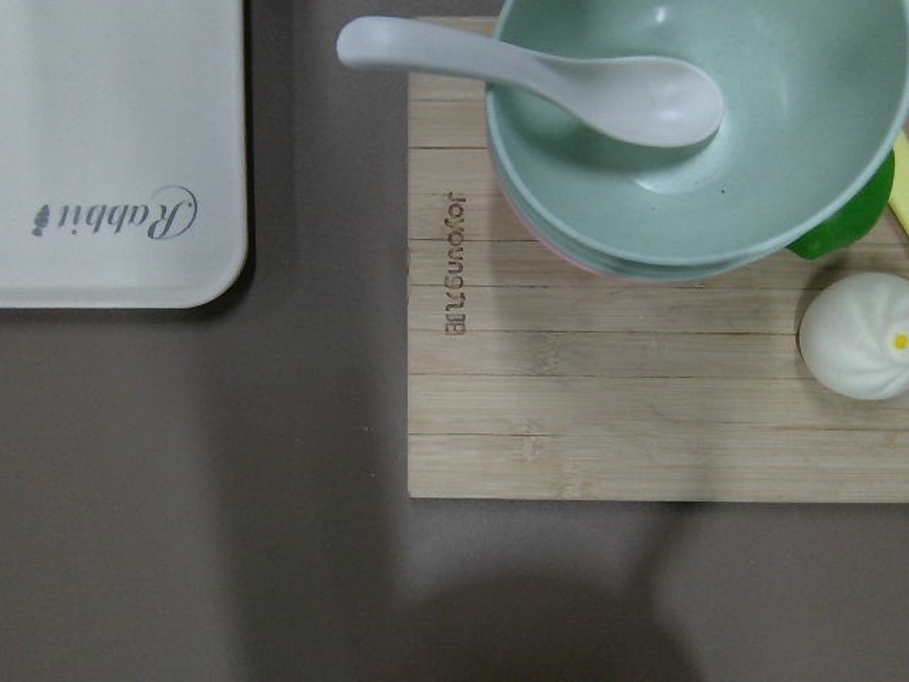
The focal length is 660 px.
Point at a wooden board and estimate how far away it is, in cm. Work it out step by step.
Position in the image: (570, 412)
Edges: (408, 288), (823, 288)
Size in pixels = 823 - 408 = 415 px
Real size ≈ 20.7 cm
Depth = focal length × real size / size in pixels = 660 × 20.7 / 415 = 32.9 cm
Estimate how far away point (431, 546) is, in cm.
34.9
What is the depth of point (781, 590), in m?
0.344
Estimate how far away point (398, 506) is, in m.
0.348
